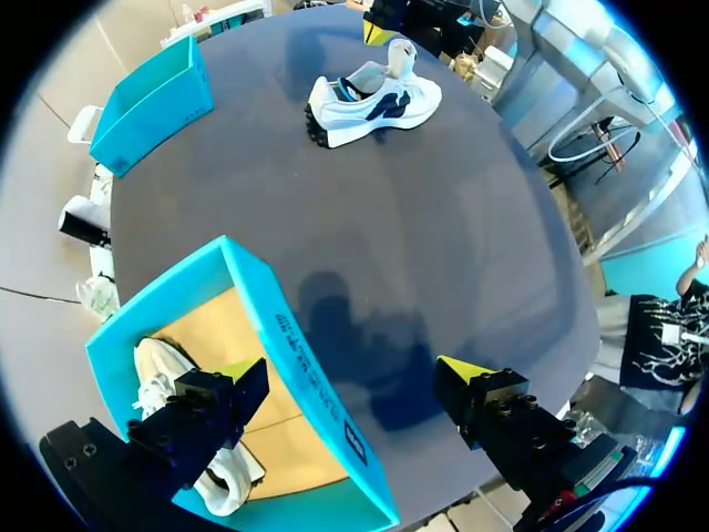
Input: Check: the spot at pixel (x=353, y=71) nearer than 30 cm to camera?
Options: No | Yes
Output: No
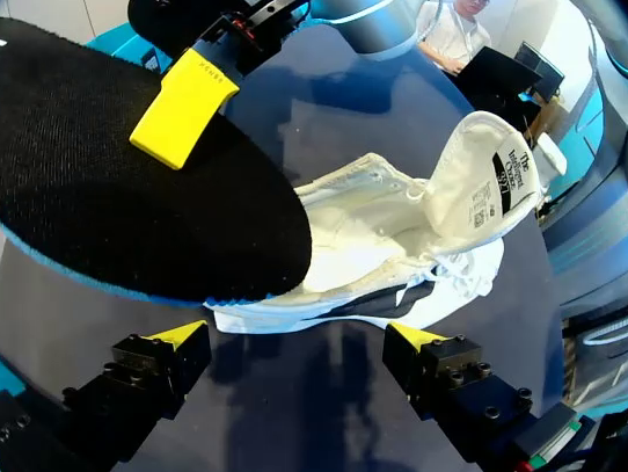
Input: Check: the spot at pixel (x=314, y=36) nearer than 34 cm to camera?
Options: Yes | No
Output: No
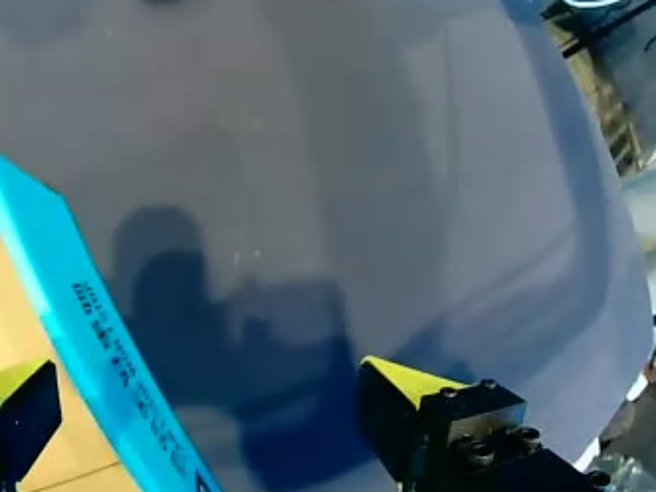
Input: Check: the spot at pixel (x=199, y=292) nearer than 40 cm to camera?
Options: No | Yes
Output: Yes
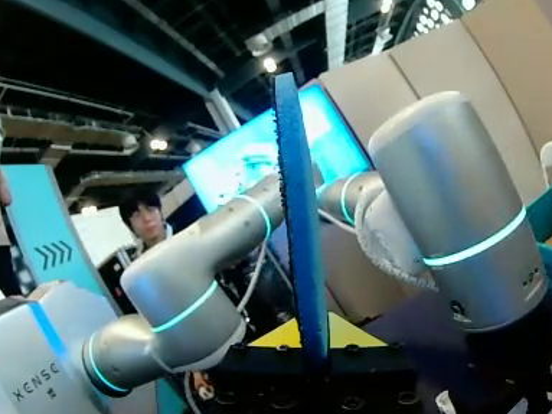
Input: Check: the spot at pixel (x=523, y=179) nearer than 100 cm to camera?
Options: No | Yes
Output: No
